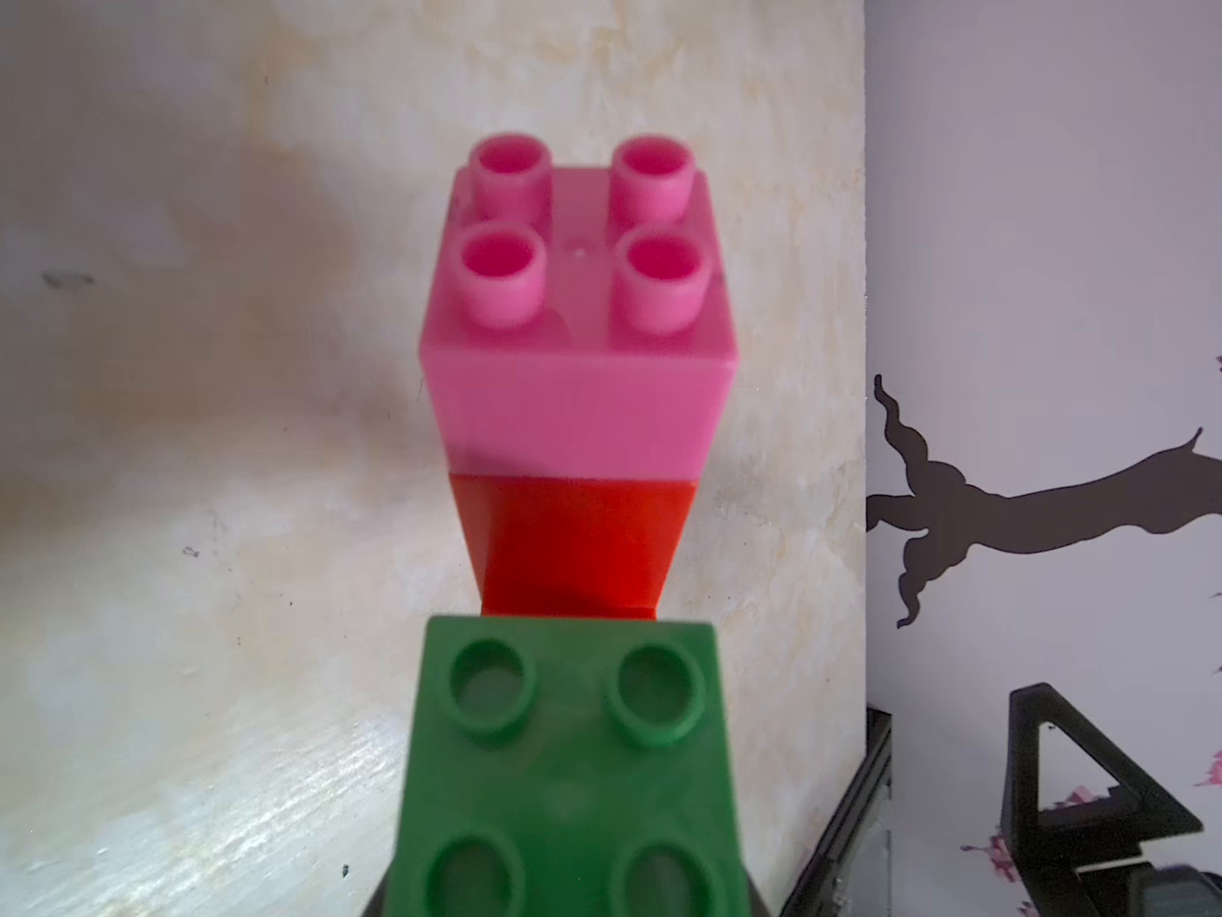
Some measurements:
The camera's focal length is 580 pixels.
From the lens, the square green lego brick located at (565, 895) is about 2 in away.
